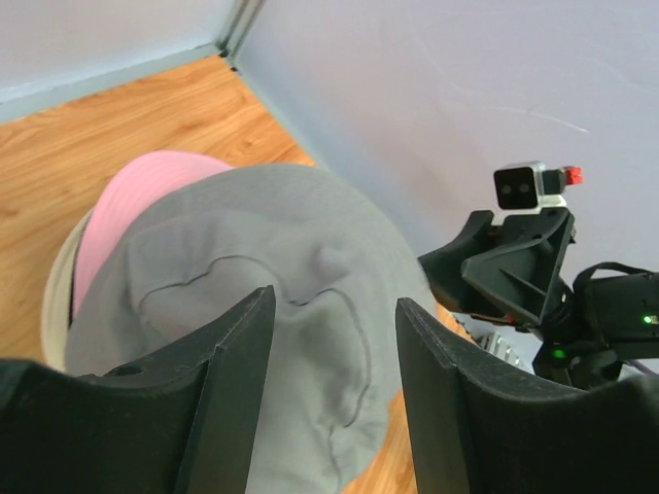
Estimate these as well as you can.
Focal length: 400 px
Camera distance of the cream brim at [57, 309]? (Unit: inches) Roughly 11.2 in.
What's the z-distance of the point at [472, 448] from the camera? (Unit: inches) I'd say 2.5 in.
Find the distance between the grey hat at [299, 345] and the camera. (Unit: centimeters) It's roughly 18.3 cm from the lens.
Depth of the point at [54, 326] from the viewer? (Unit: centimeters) The camera is 28.3 cm from the point at [54, 326].
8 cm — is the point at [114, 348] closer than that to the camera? no
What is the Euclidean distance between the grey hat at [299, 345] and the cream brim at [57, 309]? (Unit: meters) roughly 0.209 m
